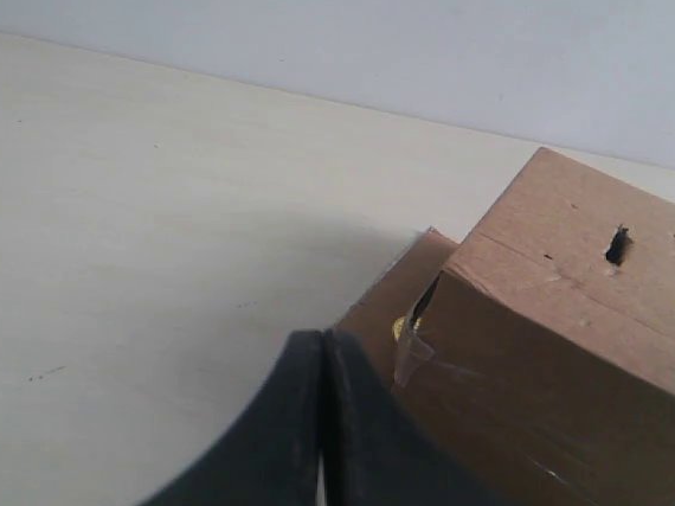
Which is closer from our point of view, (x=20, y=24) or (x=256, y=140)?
(x=256, y=140)

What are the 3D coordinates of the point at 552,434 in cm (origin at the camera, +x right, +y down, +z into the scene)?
(10.2, 8.6, 29.0)

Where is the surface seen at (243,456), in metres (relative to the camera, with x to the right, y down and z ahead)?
(-0.012, 0.025, 0.074)

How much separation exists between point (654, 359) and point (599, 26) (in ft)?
1.556

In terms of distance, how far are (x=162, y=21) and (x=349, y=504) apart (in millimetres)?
640

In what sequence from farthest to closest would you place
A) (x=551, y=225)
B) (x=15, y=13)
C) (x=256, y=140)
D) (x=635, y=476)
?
(x=15, y=13)
(x=256, y=140)
(x=551, y=225)
(x=635, y=476)

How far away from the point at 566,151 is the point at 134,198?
51.2cm

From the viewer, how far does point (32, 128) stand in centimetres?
48.8

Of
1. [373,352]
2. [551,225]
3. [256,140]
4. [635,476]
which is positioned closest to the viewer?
[635,476]

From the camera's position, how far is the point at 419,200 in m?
0.532

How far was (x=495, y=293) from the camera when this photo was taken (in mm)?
271

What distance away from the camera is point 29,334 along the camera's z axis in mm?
329

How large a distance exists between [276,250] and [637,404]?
252 millimetres

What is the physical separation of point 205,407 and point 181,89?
39.9 cm

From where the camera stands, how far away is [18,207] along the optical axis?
16.06 inches

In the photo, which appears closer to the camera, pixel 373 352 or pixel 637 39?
pixel 373 352

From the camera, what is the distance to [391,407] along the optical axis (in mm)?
89

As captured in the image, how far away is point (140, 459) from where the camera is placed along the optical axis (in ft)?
0.945

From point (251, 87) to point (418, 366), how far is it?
44.9 cm

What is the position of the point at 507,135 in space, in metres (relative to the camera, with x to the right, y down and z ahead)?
(0.202, -0.140, 0.695)

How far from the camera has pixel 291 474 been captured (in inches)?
2.76

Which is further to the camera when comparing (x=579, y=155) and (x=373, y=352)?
(x=579, y=155)

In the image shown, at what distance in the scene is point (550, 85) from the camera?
661mm
